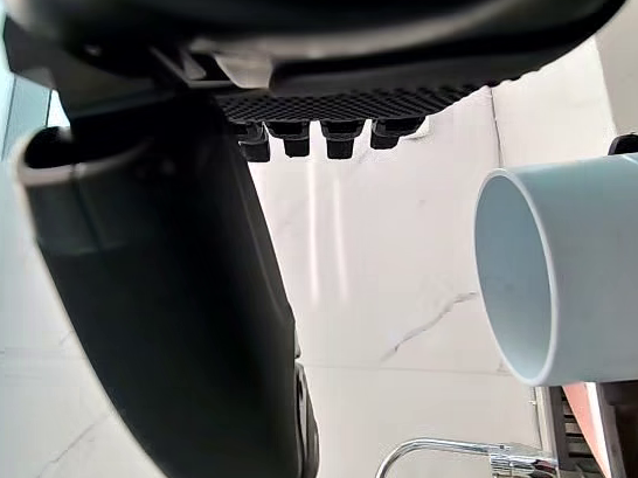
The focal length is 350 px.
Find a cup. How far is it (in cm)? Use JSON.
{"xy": [577, 236], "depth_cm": 9.8}
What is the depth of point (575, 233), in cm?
9.8
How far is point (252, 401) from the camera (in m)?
0.06
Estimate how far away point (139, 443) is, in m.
0.06
